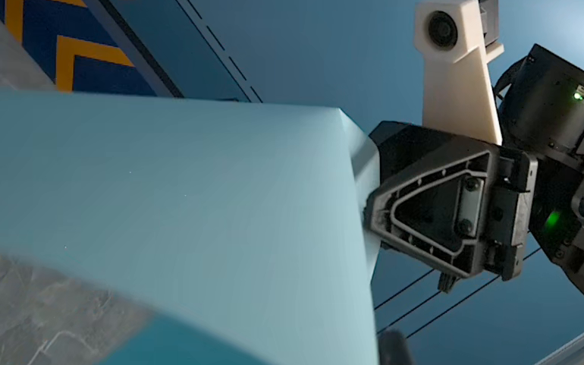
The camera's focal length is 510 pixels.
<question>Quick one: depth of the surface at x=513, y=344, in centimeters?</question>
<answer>Roughly 82.2 cm.</answer>
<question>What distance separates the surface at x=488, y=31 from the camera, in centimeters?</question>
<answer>The camera is 27.1 cm from the surface at x=488, y=31.</answer>
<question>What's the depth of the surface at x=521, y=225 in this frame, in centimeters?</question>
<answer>Maybe 27.6 cm.</answer>
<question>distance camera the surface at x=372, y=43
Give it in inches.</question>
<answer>Its depth is about 24.6 in.</answer>
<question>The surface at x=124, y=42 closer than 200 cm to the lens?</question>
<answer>yep</answer>
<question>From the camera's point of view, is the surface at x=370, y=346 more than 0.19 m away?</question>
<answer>nope</answer>
